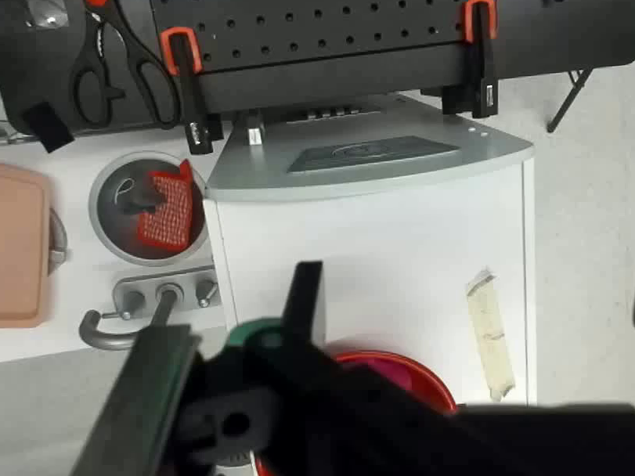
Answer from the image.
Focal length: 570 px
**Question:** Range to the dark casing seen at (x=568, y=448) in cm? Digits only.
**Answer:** 8.5

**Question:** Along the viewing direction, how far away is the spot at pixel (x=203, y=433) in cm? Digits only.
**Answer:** 11.5

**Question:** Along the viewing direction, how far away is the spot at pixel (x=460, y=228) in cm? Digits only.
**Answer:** 45.2

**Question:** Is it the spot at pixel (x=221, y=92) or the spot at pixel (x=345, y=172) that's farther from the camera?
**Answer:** spot at pixel (x=221, y=92)

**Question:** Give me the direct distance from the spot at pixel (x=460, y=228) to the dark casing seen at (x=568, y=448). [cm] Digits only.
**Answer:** 37.6

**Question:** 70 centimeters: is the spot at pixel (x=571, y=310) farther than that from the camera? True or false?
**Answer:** true

